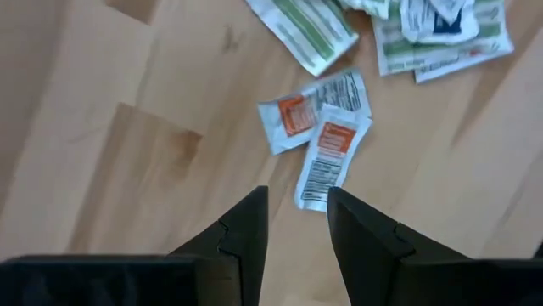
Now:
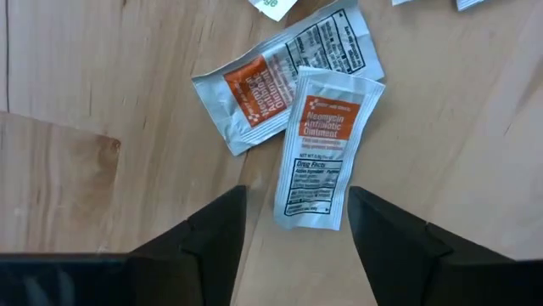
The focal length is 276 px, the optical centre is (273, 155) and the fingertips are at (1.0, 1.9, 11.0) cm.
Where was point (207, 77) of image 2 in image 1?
[267, 103]
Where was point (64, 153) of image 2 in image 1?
[166, 139]
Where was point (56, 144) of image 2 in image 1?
[162, 133]
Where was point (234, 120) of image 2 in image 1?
[278, 131]
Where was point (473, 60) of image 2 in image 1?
[425, 111]
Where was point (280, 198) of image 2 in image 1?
[299, 186]
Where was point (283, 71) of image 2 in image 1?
[312, 105]
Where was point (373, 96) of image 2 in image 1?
[364, 127]
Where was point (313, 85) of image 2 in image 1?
[330, 115]
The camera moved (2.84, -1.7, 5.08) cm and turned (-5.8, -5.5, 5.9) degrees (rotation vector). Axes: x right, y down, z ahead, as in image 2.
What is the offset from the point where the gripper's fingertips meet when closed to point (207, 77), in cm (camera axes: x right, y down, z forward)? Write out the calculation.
Match in image 1: (267, 103)
Lens distortion: small
Without the rotation = (267, 103) rotated by (5.8, 5.5, -5.9) degrees = (287, 73)
Shift in x = 287 - 207 = 80 px
Pixels from centre = 287 - 273 = 14 px
Depth = (focal length * move right - pixels from centre * move ahead) / shift = (276 * 2.84 - 14 * 5.08) / 80 = (783.84 - 71.12) / 80 = 712.72 / 80 = 8.9 cm
Right of the camera = (x - centre x) * depth / focal length = (207 - 273) * 8.9 / 276 = -2.1 cm
Down from the camera = (y - centre y) * depth / focal length = (77 - 155) * 8.9 / 276 = -2.5 cm
From the fingertips = (right, down, depth) - fingertips = (-2.1, -2.5, 8.9) - (1.0, 1.9, 11.0) = (-3.1, -4.4, -2.1) cm
If I closed now, would that point be between the fingertips? no
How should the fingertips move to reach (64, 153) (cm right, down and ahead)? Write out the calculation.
Match in image 1: (166, 139)
Lens distortion: small
Without the rotation = (166, 139) rotated by (5.8, 5.5, -5.9) degrees = (192, 121)
Shift in x = 192 - 64 = 128 px
Pixels from centre = 192 - 273 = -81 px
Depth = (focal length * move right - pixels from centre * move ahead) / shift = (276 * 2.84 - (-81) * 5.08) / 128 = (783.84 - (-411.48)) / 128 = 1195.32 / 128 = 9.3 cm
Right of the camera = (x - centre x) * depth / focal length = (64 - 273) * 9.3 / 276 = -7.0 cm
Down from the camera = (y - centre y) * depth / focal length = (153 - 155) * 9.3 / 276 = -0.1 cm
From the fingertips = (right, down, depth) - fingertips = (-7.0, -0.1, 9.3) - (1.0, 1.9, 11.0) = (-8.0, -2.0, -1.7) cm
If I closed now, would that point be between the fingertips? no
